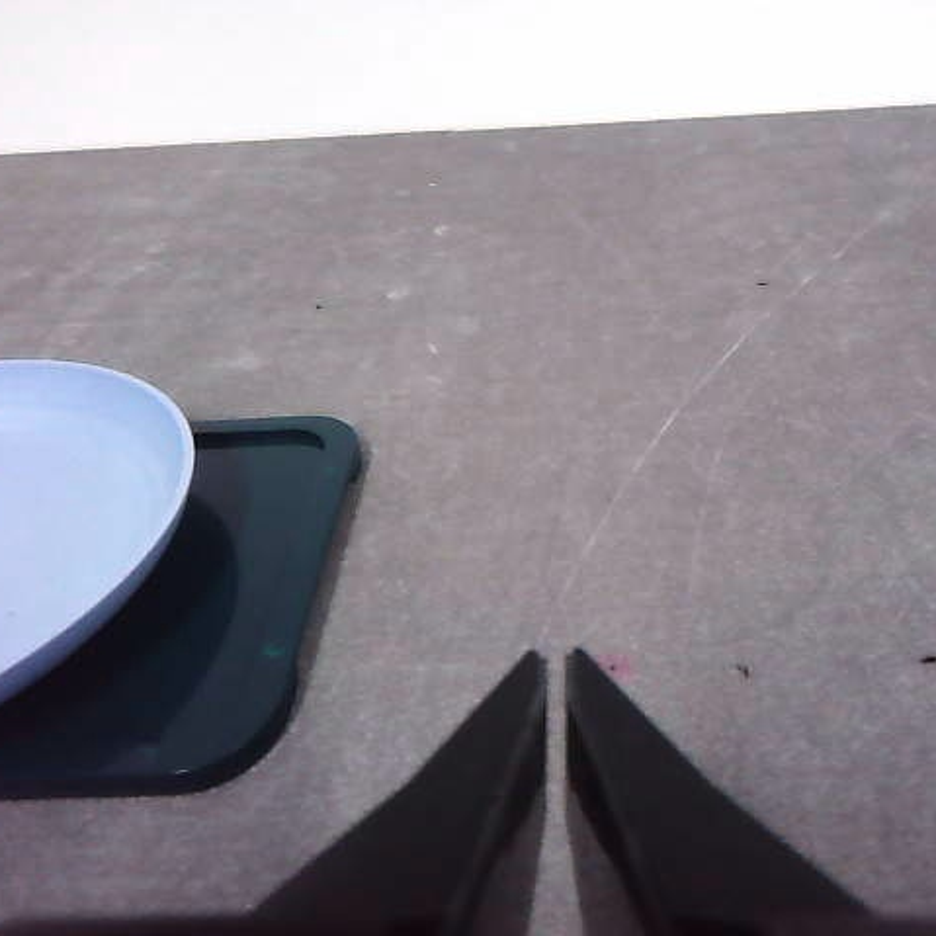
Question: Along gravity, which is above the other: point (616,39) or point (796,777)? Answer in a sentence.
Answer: Of point (616,39) and point (796,777), point (616,39) is higher.

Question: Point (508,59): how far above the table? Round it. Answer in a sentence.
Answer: Relative to the table, the height of point (508,59) is 5 cm.

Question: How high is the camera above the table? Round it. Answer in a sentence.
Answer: The camera is 20 cm above the table.

